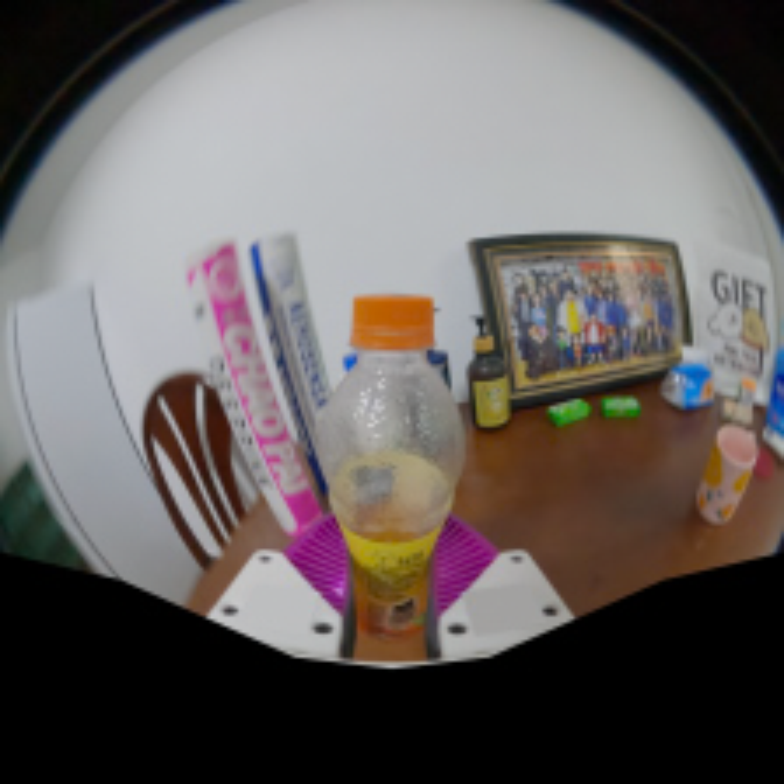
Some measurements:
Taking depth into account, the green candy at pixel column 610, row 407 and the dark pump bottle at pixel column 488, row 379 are 10.3 inches apart.
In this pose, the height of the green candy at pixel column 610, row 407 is 0.9 inches.
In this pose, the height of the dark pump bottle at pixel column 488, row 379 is 6.4 inches.
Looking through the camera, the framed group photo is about 21.9 inches away.
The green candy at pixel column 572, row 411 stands 1.1 inches high.
